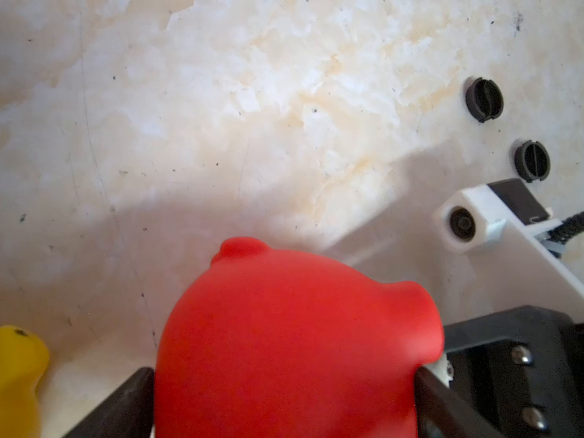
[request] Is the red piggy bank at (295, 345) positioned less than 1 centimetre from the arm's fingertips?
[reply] No.
